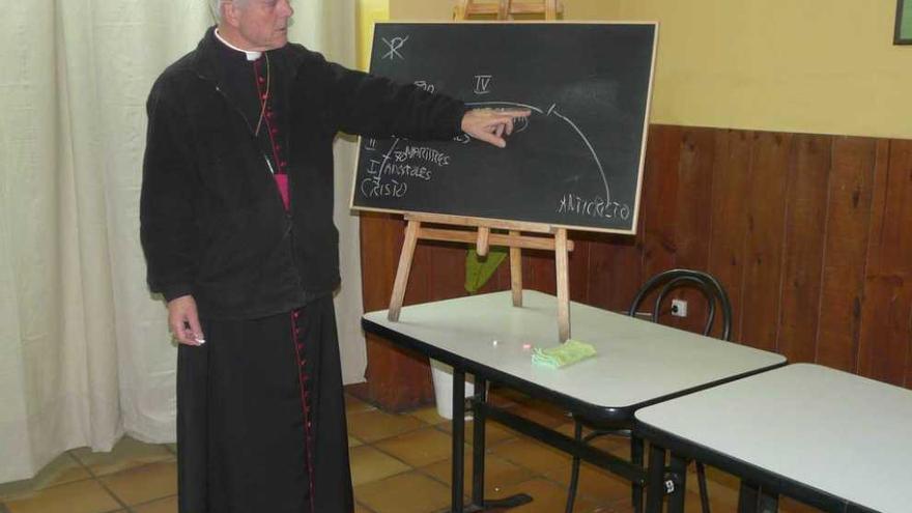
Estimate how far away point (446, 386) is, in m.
3.800
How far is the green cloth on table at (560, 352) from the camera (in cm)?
228.5
